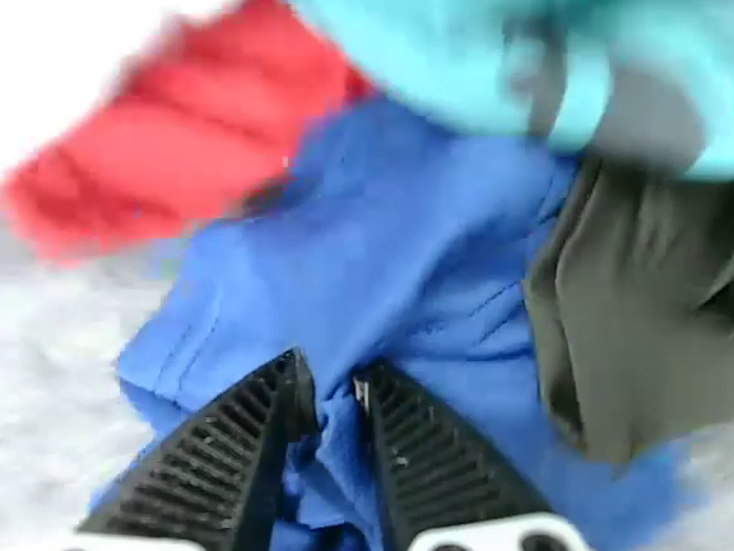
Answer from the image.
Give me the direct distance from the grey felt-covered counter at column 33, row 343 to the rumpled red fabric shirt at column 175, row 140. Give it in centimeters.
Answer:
8 cm
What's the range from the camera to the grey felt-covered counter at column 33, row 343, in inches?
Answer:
7 in
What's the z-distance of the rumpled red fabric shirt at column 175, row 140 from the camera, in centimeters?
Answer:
16 cm
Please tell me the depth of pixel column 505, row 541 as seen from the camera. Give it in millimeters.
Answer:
75 mm
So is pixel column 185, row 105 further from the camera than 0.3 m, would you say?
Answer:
Nope
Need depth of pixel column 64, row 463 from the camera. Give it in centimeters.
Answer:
18 cm
